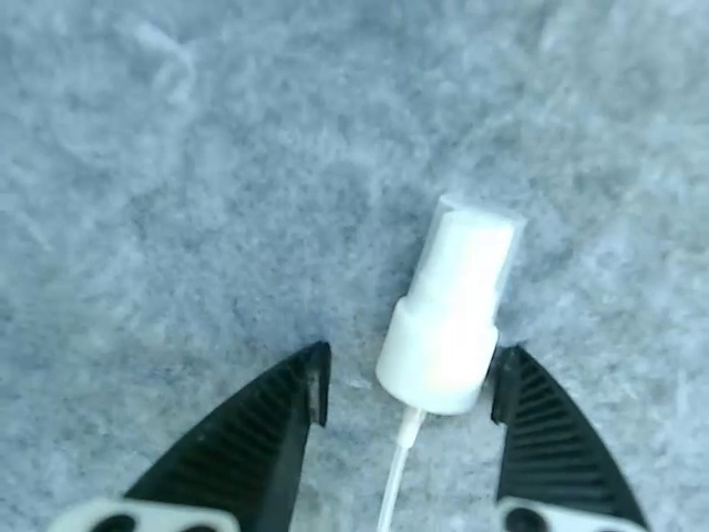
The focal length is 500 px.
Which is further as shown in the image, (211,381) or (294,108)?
(211,381)

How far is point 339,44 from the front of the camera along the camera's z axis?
93 mm

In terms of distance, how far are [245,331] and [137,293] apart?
2.5 centimetres

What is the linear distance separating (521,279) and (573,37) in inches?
1.88

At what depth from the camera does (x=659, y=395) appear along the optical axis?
11.7cm

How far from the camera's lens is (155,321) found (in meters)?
0.115

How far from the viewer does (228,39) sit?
0.093 metres

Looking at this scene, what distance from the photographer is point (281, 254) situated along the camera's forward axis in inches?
4.24

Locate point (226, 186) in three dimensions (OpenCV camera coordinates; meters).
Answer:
(-0.029, -0.016, 0.103)

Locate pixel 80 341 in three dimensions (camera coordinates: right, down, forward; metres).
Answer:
(-0.067, 0.018, 0.117)

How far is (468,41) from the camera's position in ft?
0.301

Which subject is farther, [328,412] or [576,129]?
[328,412]

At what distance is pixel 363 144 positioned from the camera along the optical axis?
0.325 ft

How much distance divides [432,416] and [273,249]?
0.056 m

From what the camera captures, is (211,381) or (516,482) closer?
(516,482)

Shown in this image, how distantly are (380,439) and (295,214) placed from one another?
0.198 feet

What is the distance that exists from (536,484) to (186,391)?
81 millimetres

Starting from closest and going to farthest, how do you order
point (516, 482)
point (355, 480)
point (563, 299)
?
point (516, 482) < point (563, 299) < point (355, 480)

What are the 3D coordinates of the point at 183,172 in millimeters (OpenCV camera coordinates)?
(-38, -19, 102)

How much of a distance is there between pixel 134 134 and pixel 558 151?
8.4 cm

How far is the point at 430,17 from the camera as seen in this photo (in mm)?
91

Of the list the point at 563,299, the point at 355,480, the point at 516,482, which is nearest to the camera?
the point at 516,482

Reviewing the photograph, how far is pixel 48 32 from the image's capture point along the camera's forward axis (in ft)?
0.307
